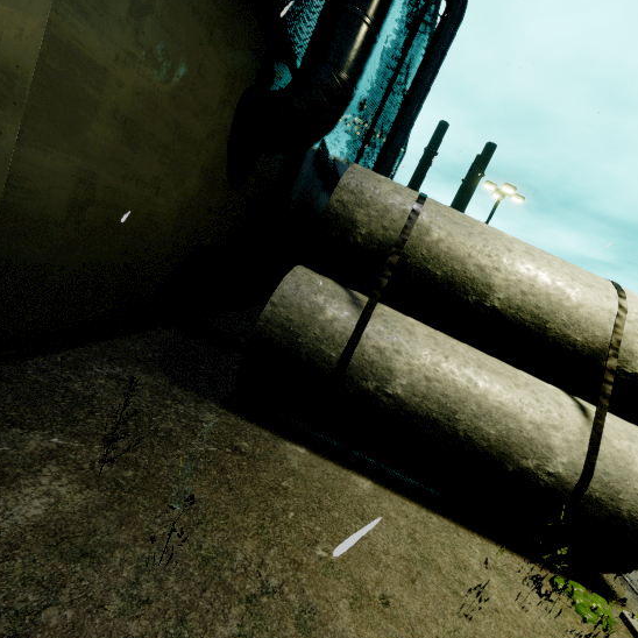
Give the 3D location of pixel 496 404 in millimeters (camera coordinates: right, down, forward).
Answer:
(2152, 1044, 4376)

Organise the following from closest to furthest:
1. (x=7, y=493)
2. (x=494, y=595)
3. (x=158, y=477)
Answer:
(x=7, y=493)
(x=158, y=477)
(x=494, y=595)

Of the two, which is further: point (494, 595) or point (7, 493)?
point (494, 595)

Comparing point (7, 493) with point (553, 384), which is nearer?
point (7, 493)

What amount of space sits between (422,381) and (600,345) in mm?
2631

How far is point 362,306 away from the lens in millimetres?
4906

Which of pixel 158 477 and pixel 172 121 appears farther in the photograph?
pixel 172 121

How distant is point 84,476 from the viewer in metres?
2.82

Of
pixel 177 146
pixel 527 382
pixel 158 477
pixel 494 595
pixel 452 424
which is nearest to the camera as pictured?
pixel 158 477

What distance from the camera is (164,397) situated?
14.3 ft

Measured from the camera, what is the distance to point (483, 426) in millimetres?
4286

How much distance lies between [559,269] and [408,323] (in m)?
2.35

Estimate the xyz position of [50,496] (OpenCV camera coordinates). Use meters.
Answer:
(-1.84, 1.23, 2.55)

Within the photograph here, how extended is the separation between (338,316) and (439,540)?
2802 mm

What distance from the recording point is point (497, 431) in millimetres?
4277

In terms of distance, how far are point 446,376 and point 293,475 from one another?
214cm

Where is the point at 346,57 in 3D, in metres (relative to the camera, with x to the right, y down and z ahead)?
(0.44, -3.95, 5.89)

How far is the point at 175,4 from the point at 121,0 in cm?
78

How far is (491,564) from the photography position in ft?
12.9

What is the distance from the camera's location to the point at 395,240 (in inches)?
204

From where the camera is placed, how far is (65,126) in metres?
3.61

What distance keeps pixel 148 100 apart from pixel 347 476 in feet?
16.1

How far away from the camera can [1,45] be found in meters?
2.71
